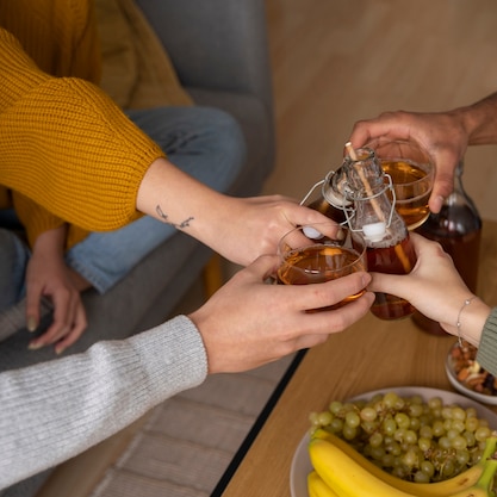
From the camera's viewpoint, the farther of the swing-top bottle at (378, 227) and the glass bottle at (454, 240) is the glass bottle.
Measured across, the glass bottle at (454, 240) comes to 7 cm.
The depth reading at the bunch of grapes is 110 cm.
